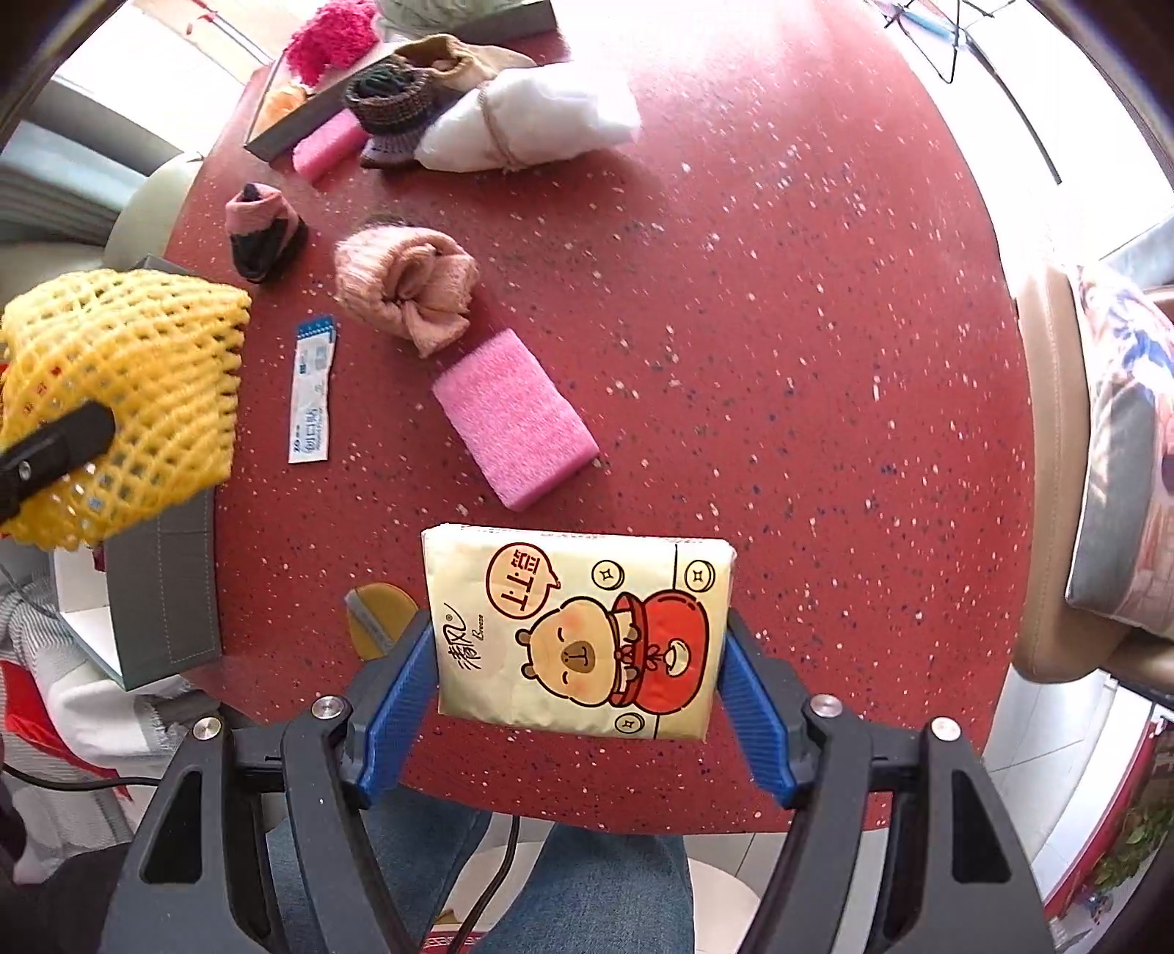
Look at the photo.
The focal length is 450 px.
[request] To reach the pink sponge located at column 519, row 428, which vertical direction in the picture must the yellow tissue pack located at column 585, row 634 travel?
[reply] Up
[request] In the robot's view, is the pink sponge narrower than 2 cm? Answer yes or no.
[reply] No
[request] To be at the pink sponge, must the yellow tissue pack go farther from the camera or closer to it?
[reply] Farther
